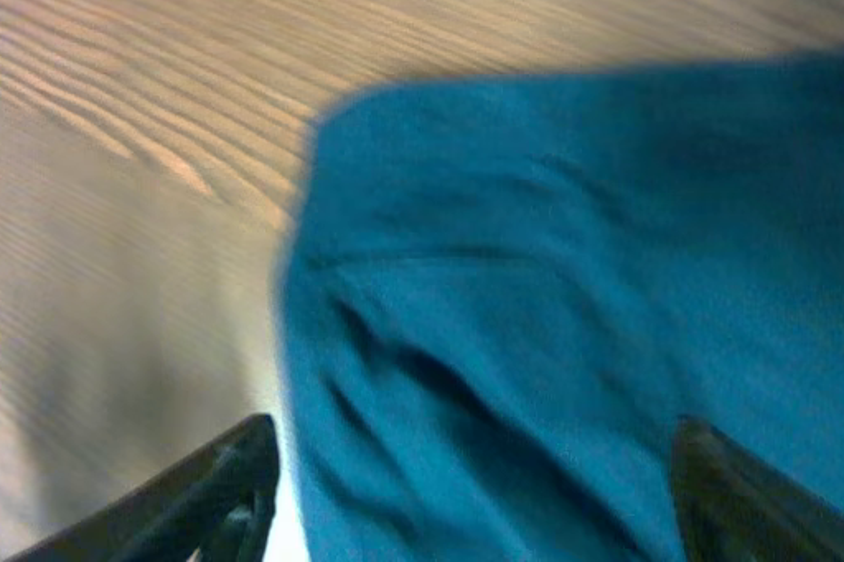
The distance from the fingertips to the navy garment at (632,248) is 7.7 in.
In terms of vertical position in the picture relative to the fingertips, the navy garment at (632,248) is further up.
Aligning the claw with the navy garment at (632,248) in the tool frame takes 3.1 in right and 1.3 in down.
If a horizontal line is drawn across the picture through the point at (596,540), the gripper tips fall above it.
